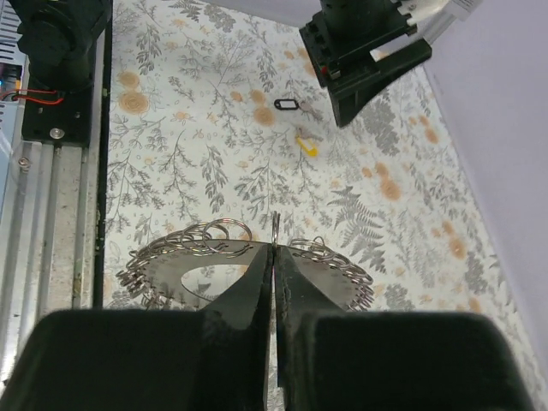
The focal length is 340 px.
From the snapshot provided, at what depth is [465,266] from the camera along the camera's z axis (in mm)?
614

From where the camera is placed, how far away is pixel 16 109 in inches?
15.82

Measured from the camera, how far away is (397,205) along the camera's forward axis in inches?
23.74

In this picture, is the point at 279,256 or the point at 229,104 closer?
the point at 279,256

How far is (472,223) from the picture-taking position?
0.67 metres

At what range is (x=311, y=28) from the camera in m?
0.34

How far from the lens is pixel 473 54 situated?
2.417 ft

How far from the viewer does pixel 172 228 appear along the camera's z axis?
0.42 meters

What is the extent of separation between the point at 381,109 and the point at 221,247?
2.097 ft

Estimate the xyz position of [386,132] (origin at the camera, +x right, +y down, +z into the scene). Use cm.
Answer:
(22.0, -15.5, 67.3)

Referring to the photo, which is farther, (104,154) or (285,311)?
(104,154)

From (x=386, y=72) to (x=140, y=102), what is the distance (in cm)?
33.9

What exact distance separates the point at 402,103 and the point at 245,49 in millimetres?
365

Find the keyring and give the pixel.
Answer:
[166, 257]

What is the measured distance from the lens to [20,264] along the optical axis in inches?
13.48

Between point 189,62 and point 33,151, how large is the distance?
26.7cm

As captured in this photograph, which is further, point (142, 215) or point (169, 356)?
point (142, 215)

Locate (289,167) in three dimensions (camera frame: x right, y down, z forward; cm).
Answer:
(2.0, -6.7, 53.6)
